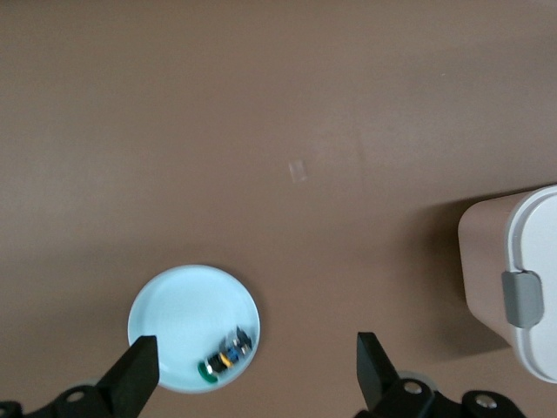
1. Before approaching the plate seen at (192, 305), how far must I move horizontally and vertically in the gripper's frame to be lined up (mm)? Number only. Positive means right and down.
[-120, 102]
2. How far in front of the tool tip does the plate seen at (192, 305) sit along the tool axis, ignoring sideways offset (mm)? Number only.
322
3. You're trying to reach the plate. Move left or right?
left
